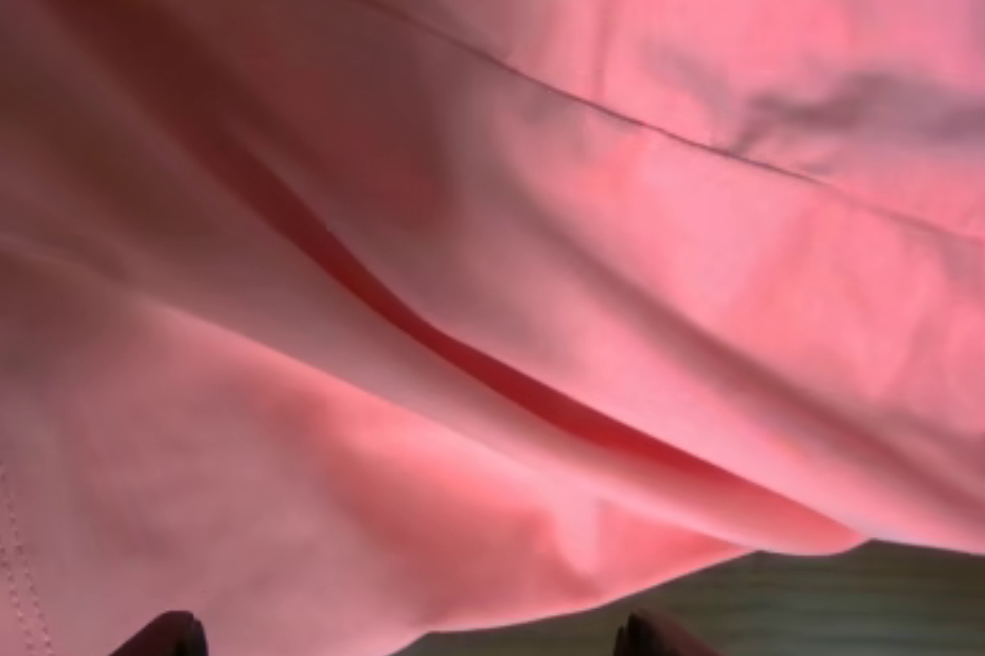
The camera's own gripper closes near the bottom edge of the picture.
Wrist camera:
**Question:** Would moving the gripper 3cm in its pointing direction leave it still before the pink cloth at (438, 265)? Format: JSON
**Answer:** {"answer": true}

